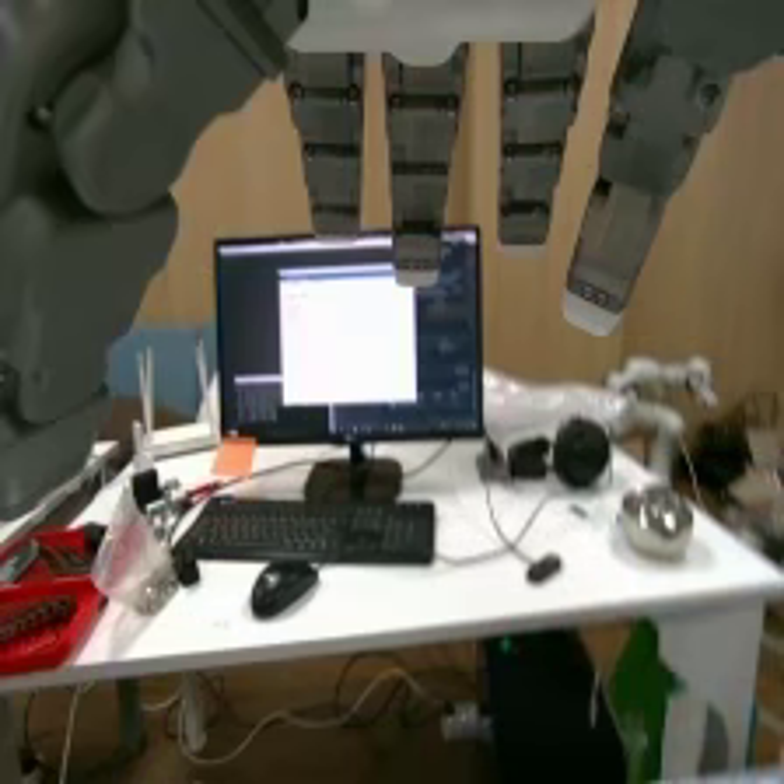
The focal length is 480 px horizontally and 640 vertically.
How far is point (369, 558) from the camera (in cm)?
77.7
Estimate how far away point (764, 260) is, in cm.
276.8
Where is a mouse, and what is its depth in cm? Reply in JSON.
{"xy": [281, 582], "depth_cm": 69.2}
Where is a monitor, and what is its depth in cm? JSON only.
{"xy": [320, 341], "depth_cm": 97.5}
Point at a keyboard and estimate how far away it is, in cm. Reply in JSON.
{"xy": [225, 530], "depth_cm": 85.1}
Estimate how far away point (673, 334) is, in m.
2.802
